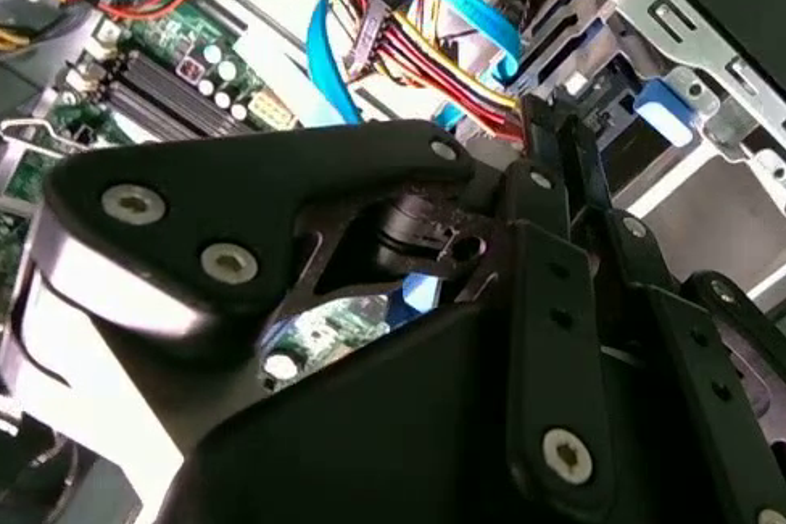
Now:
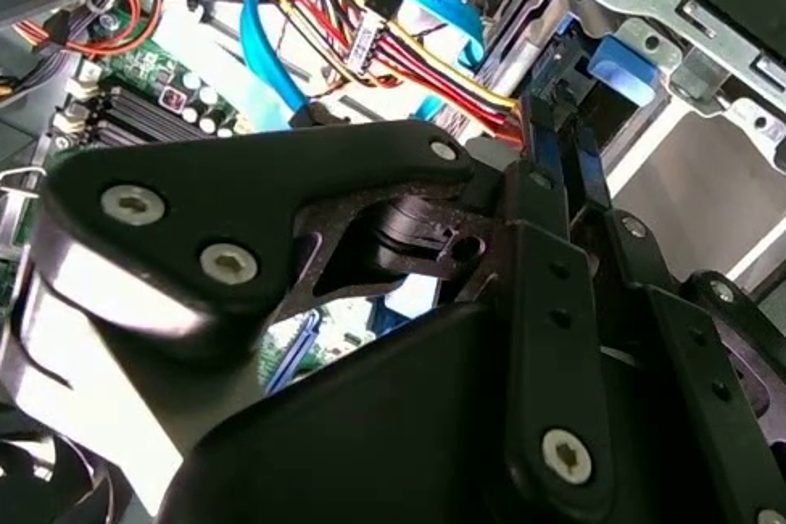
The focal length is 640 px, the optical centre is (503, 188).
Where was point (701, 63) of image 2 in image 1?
[731, 111]
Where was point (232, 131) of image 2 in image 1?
[247, 109]
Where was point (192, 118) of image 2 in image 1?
[208, 91]
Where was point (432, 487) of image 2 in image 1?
on the gripper
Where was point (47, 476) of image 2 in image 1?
[13, 431]
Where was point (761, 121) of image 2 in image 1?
[779, 172]
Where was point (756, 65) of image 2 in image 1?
out of view
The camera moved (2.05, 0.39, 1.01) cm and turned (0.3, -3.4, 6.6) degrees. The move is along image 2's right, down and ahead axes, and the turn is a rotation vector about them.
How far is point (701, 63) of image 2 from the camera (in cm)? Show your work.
Same point in image 1: (731, 111)
Lens distortion: small
With the camera's turn undone = (731, 111) rotated by (-0.3, 3.4, -6.6) degrees = (764, 84)
Shift in x = 764 - 701 = 63 px
Pixels from centre = 764 - 503 = 261 px
Depth = (focal length * move right - pixels from centre * move ahead) / shift = (640 * 2.05 - 261 * 1.01) / 63 = (1312 - 263.61) / 63 = 1048.39 / 63 = 16.6 cm
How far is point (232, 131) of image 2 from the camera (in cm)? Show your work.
Same point in image 1: (247, 109)
Lens distortion: small
With the camera's turn undone = (247, 109) rotated by (-0.3, 3.4, -6.6) degrees = (283, 141)
Shift in x = 283 - 232 = 51 px
Pixels from centre = 283 - 503 = -220 px
Depth = (focal length * move right - pixels from centre * move ahead) / shift = (640 * 2.05 - (-220) * 1.01) / 51 = (1312 - (-222.2)) / 51 = 1534.2 / 51 = 30.1 cm
